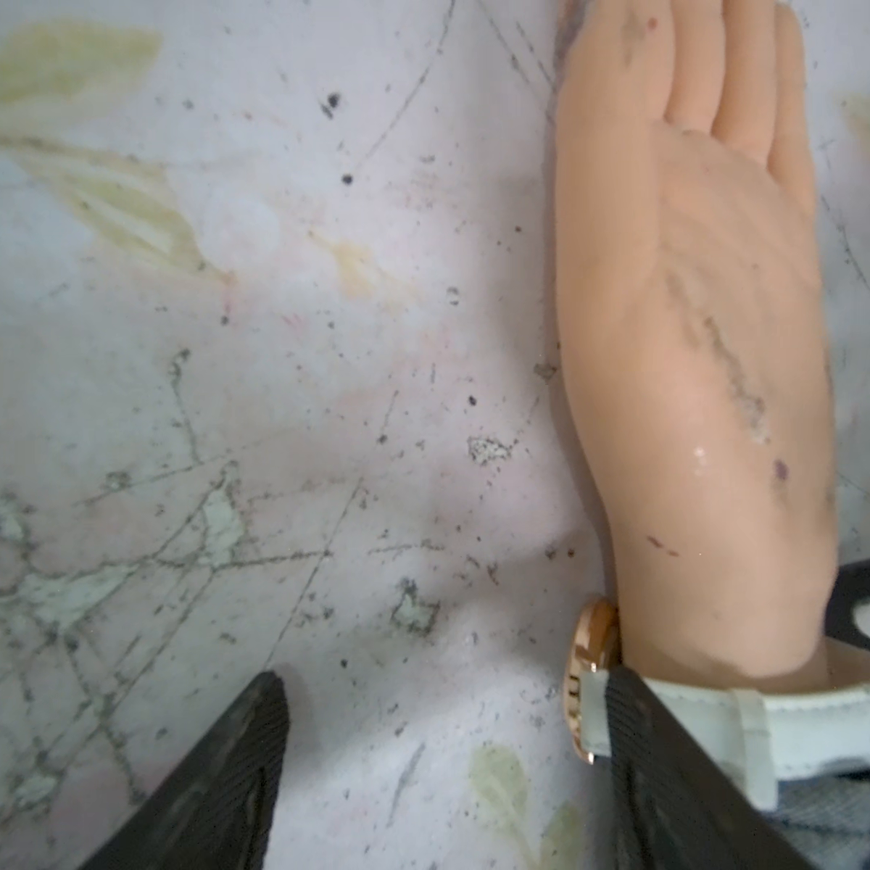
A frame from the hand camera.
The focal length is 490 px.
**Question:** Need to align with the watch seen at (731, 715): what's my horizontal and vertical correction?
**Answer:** right by 5.9 cm / down by 0.7 cm

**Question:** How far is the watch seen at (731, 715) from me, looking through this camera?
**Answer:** 10.0 cm

